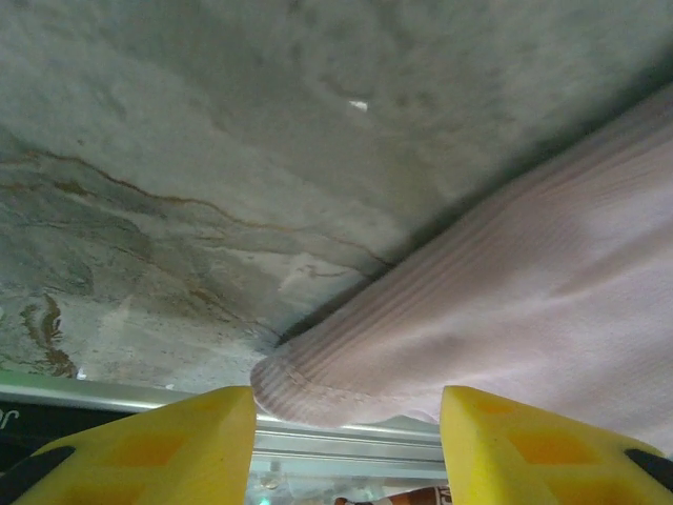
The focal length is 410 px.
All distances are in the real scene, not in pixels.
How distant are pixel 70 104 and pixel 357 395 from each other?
85mm

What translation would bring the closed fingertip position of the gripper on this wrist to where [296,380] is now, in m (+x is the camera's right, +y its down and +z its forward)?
(-0.012, -0.005, 0.005)

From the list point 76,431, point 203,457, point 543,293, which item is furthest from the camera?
point 76,431

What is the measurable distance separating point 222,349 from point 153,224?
0.048m

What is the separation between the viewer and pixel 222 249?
0.078 meters

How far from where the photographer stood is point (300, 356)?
0.316ft

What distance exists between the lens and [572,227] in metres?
0.073

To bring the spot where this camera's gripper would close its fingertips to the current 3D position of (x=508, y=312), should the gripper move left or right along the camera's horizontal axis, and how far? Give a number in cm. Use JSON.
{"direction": "right", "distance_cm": 3.5}

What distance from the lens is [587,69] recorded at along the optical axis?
55 millimetres

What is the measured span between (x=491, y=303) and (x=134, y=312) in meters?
0.078

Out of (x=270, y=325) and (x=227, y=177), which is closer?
(x=227, y=177)

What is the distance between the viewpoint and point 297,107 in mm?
56

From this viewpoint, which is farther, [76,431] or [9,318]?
[76,431]

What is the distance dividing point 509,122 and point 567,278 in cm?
3.9

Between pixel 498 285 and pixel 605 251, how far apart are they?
2.1 cm

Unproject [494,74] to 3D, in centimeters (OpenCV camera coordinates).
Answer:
(2.0, -2.4, 5.5)

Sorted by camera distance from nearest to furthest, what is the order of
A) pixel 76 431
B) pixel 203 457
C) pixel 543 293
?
pixel 203 457 → pixel 543 293 → pixel 76 431

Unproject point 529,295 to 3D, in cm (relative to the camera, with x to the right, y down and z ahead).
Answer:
(3.9, 0.9, 8.5)

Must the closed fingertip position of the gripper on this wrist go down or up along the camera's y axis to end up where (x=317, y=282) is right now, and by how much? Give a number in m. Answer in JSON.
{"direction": "up", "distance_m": 0.029}

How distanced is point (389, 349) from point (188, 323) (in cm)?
4.8

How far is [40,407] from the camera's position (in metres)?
0.134

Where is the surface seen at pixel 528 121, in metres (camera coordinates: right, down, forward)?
(0.028, -0.019, 0.061)

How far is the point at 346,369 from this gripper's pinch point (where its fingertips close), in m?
0.009

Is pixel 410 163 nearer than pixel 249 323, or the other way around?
pixel 410 163

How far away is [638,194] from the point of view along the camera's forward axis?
2.70 inches

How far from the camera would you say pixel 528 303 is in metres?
0.088

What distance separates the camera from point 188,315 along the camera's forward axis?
0.095 m
